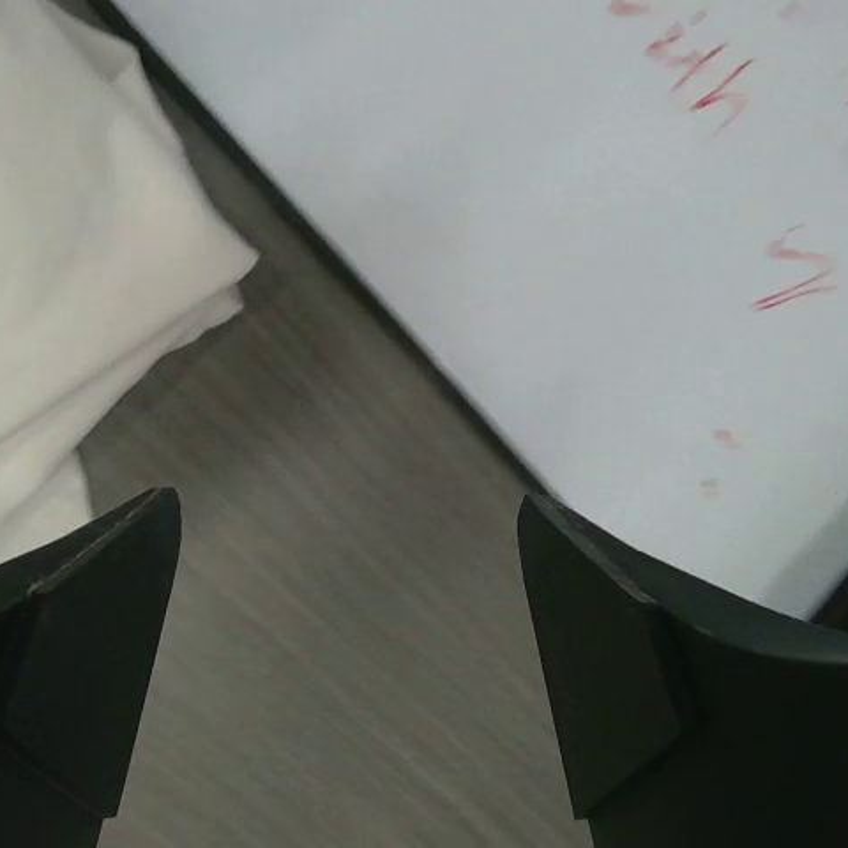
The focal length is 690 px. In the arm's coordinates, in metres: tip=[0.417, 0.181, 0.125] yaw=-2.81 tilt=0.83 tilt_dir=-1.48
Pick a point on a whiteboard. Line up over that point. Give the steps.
Whiteboard: pixel (552, 196)
Going straight down, the gripper lands at: (275, 451)
Gap right in the picture ~ 0.107 m
Gap up in the picture ~ 0.099 m
Picture right, in the arm's axes = (cos(yaw), sin(yaw)) = (cos(-2.81), sin(-2.81)) = (-0.946, -0.326)
Picture up, in the arm's axes = (-sin(yaw), cos(yaw)) = (0.326, -0.946)
Move = gap right * picture right + gap up * picture up = 0.107 * (-0.946, -0.326) + 0.099 * (0.326, -0.946) = (-0.069, -0.129) m
Target = tip + move = (0.417, 0.181) + (-0.069, -0.129) = (0.348, 0.052) m
Distance to move = sqrt((-0.069)**2 + (-0.129)**2) = 0.146 m
Lined up before moving (within 0.02 m)? 0.146 >= 0.02, so no
